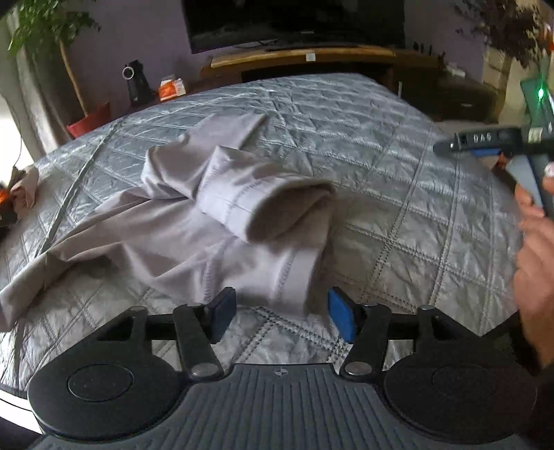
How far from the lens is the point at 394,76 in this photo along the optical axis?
981 millimetres

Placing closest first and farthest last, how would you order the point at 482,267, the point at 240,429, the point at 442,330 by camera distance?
the point at 240,429
the point at 442,330
the point at 482,267

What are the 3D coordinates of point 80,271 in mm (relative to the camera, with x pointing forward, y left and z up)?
(217, 221, -39)

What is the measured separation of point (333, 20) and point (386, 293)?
1271 mm

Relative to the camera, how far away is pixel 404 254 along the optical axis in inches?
7.90

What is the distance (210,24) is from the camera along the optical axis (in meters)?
0.808

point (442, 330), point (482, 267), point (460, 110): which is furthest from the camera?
point (460, 110)

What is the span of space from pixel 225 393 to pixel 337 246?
0.582 ft

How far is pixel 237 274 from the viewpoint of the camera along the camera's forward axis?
17.1cm

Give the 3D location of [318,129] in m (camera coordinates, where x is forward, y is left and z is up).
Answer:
(0.356, -0.052, 0.157)

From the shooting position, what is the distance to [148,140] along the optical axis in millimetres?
408

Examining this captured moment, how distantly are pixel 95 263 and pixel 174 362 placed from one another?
15.2 cm

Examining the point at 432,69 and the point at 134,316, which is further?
the point at 432,69

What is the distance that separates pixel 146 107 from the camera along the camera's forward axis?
0.989m

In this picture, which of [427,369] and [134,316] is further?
[134,316]

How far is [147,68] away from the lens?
1.070 meters

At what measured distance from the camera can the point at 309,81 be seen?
0.533m

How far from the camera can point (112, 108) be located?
3.544 ft

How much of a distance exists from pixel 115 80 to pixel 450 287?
167.5 centimetres

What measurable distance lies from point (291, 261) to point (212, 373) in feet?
0.383

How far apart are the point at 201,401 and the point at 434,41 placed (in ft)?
6.368

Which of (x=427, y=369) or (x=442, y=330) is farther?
(x=442, y=330)

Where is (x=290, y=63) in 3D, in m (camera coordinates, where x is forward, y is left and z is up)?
(0.892, -0.034, 0.711)
